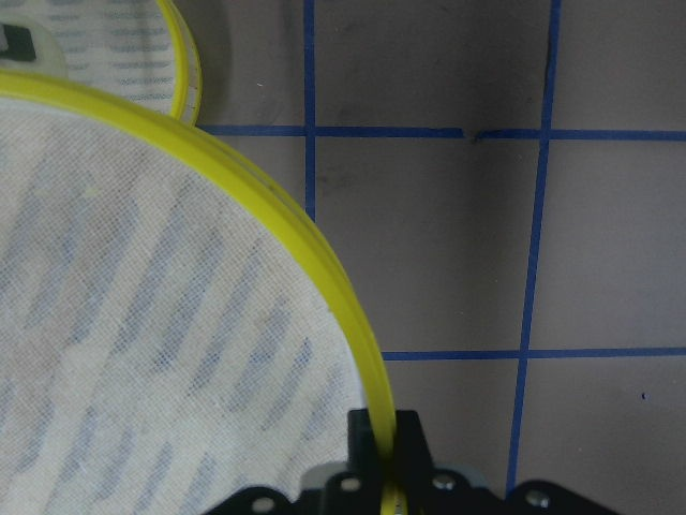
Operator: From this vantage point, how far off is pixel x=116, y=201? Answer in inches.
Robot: 5.9 inches
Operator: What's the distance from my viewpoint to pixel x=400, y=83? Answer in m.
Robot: 0.480 meters
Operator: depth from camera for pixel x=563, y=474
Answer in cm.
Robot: 58.7 centimeters
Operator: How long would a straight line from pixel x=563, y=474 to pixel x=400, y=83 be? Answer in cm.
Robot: 48.6 centimeters
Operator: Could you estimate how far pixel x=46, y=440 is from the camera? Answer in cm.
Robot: 16.9 centimeters
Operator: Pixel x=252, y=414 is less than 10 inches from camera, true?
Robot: yes
